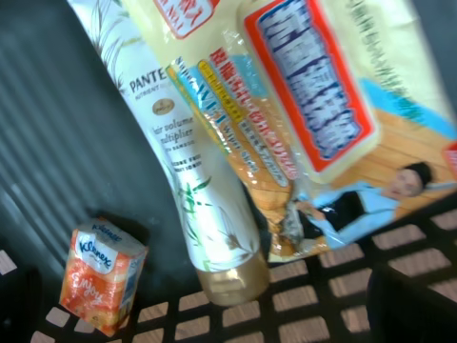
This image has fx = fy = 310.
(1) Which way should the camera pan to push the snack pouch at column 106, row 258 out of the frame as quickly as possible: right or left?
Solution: right
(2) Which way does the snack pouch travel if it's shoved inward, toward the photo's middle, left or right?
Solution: right
